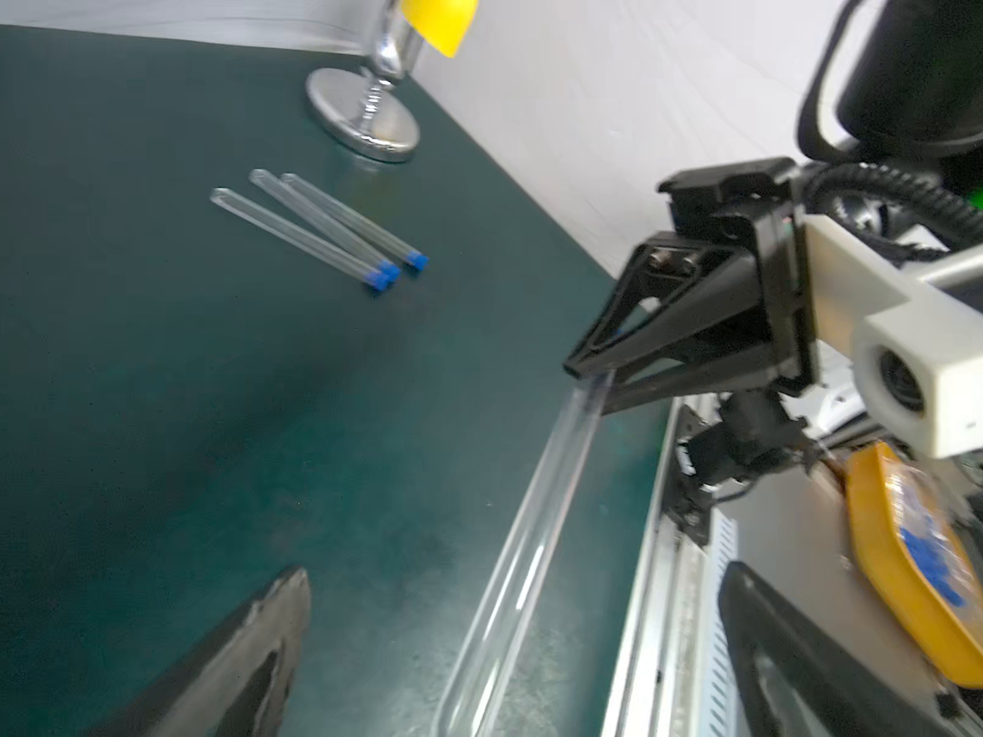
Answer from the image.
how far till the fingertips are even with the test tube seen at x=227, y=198 Approximately 0.335 m.
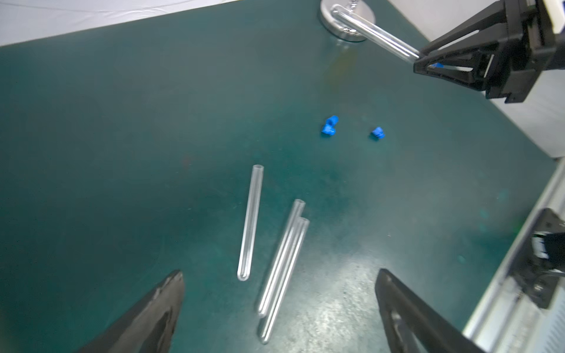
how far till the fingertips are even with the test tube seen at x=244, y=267 Approximately 0.119 m.
